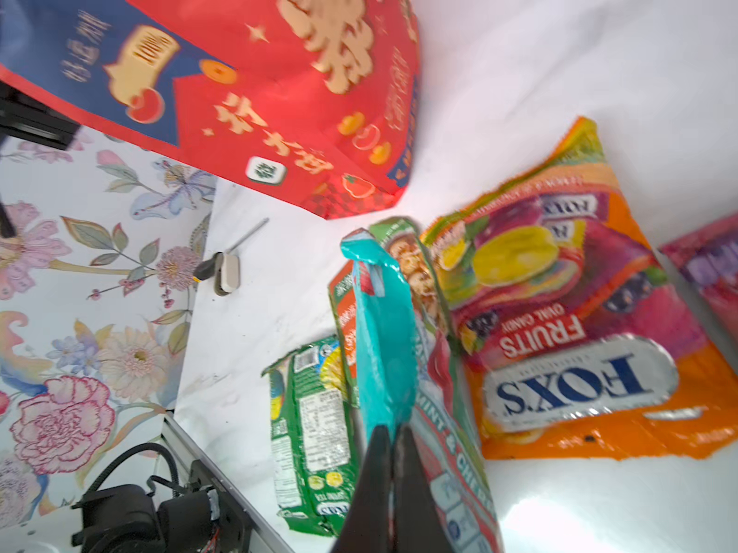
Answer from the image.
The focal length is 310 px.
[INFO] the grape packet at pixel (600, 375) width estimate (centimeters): 12.0
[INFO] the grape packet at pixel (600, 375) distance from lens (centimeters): 15.8
